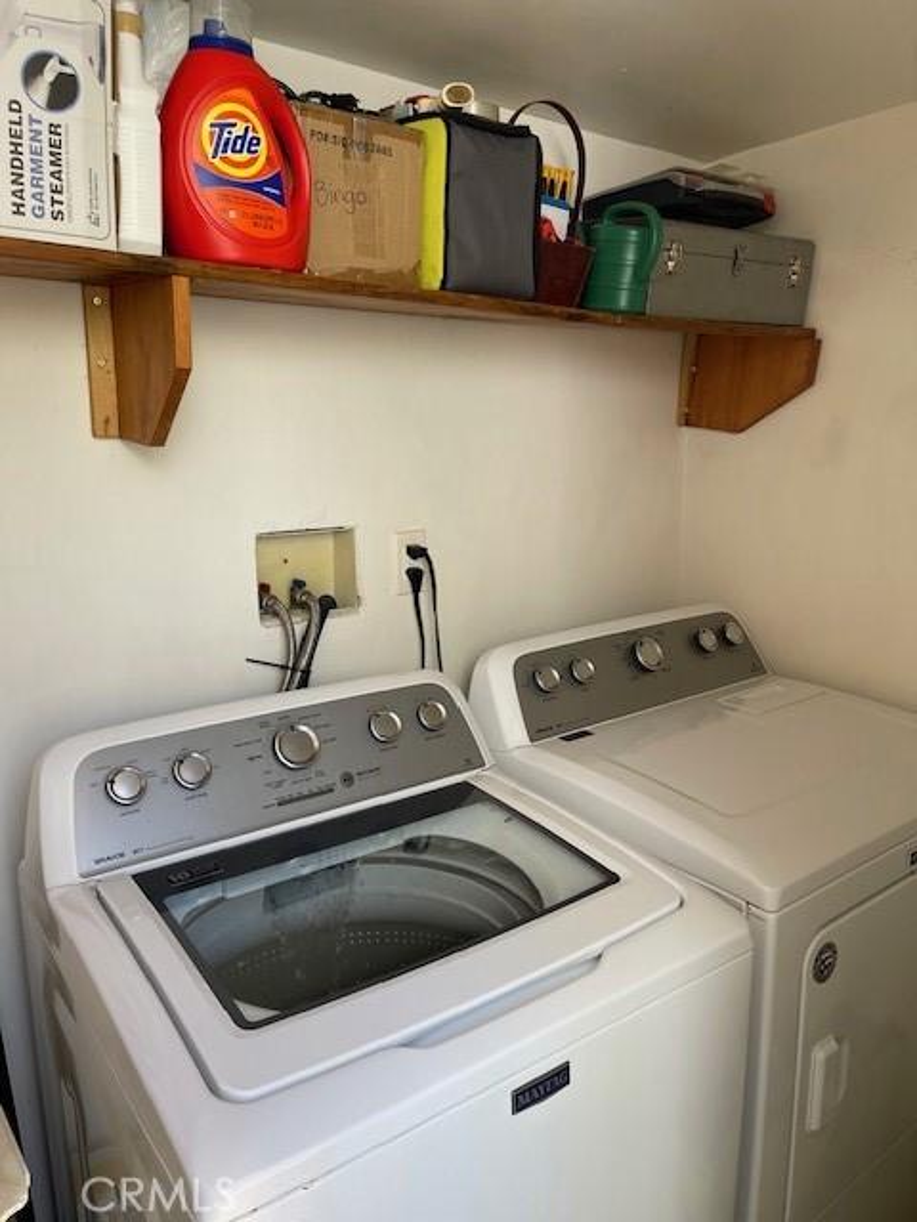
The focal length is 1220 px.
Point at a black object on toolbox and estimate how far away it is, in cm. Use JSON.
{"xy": [692, 199], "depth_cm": 208.2}
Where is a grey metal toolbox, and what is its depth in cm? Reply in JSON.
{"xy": [730, 275], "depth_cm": 214.4}
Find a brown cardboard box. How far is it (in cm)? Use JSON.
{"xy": [363, 197], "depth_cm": 169.9}
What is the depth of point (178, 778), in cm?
168.5
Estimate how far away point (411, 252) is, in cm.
175.3
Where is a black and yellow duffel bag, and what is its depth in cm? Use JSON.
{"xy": [478, 205], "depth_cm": 176.7}
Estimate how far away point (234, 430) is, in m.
1.894
